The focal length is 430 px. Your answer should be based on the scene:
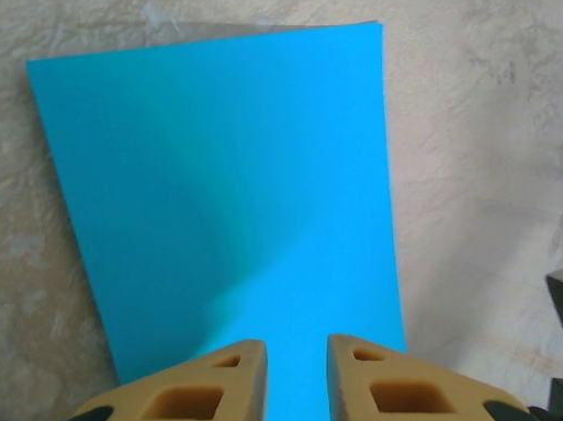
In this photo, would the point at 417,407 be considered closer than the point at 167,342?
Yes

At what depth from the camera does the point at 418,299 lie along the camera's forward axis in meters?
0.19

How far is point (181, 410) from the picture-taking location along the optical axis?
0.07 m

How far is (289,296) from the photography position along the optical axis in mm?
123

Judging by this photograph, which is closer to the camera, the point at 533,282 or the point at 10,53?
the point at 10,53

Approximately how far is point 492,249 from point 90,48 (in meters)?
0.23

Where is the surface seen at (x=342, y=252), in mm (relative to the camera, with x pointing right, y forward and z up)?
(19, 135, -13)

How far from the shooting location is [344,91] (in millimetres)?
119

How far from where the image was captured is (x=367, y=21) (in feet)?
0.39

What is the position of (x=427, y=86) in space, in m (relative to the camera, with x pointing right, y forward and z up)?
(0.053, 0.152, 0.045)

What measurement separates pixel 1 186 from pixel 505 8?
0.670ft

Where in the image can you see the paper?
[228,190]

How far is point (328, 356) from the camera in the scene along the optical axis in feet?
0.29

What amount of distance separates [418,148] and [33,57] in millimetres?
128

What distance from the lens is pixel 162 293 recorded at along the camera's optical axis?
93mm

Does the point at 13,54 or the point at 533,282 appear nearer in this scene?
the point at 13,54

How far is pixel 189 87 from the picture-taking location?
85 millimetres

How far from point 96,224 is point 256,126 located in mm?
42
